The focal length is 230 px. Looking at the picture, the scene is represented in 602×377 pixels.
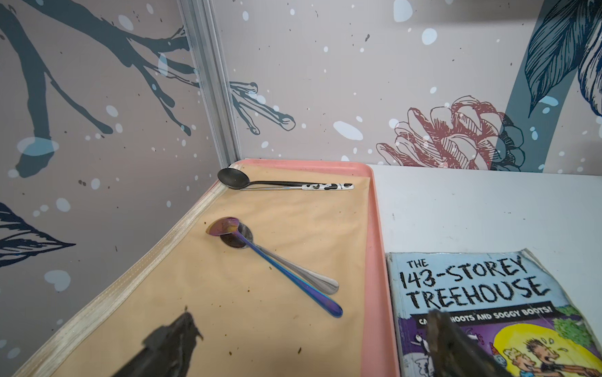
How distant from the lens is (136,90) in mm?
357

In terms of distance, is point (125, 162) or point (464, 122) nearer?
point (125, 162)

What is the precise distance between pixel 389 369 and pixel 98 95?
447 mm

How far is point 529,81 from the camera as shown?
1.329 feet

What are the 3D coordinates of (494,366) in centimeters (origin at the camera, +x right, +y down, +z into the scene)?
(5.6, 4.8, 6.4)

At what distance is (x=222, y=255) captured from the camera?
0.304m

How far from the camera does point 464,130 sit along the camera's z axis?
1.519 ft

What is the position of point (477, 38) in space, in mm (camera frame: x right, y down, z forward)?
(310, -247, 396)

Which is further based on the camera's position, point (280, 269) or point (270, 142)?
point (270, 142)

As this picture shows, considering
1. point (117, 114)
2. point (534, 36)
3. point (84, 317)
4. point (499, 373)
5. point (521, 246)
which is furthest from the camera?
point (534, 36)

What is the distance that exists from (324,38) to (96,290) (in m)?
0.526

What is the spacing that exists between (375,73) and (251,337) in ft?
1.521

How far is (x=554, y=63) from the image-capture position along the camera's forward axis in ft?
1.268

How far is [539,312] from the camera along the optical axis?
0.205 metres

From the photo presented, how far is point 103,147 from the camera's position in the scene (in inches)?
12.41

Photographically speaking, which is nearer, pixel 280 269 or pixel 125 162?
pixel 280 269

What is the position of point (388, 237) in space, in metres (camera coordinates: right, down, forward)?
(0.122, 0.064, 0.317)

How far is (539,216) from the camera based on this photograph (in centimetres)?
34.4

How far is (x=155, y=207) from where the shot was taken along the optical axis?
0.394m

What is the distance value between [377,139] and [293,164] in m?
0.197

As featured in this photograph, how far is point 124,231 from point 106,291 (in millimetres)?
97

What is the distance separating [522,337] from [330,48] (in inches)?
18.84

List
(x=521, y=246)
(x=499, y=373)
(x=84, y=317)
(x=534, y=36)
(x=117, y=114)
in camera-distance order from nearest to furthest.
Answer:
(x=499, y=373)
(x=84, y=317)
(x=521, y=246)
(x=117, y=114)
(x=534, y=36)
